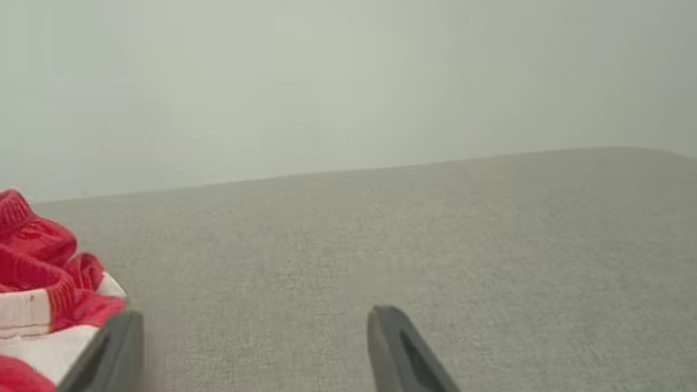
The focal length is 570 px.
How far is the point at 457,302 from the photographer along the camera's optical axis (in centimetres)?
29.0

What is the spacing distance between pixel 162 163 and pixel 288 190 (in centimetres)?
30.7

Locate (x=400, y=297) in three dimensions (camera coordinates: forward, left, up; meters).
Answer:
(0.294, -0.027, -0.053)

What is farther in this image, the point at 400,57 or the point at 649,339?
the point at 400,57

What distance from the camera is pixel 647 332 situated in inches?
10.51

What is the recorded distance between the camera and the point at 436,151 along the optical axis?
709 millimetres

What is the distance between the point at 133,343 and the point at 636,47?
0.705m

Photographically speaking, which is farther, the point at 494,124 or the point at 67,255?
the point at 494,124

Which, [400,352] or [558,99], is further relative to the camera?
[558,99]

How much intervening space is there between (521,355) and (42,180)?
0.641 m

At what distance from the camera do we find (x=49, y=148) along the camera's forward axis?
674 millimetres

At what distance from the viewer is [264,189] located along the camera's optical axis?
45.0 cm

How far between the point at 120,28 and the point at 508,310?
0.540m

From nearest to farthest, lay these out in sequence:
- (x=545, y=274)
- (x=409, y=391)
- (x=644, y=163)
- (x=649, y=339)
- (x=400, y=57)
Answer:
(x=409, y=391) < (x=649, y=339) < (x=545, y=274) < (x=644, y=163) < (x=400, y=57)

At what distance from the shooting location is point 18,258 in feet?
0.762

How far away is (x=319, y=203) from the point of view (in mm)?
414

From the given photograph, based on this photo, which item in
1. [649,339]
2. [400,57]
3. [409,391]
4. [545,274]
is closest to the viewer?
[409,391]

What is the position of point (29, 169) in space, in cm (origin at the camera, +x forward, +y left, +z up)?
(68.1, 39.8, 3.8)

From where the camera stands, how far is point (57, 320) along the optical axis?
20.1 centimetres

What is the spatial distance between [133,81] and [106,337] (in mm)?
618

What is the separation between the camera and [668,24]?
677 mm

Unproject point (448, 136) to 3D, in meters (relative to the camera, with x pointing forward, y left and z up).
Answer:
(0.704, -0.115, 0.065)

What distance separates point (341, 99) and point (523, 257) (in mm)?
394
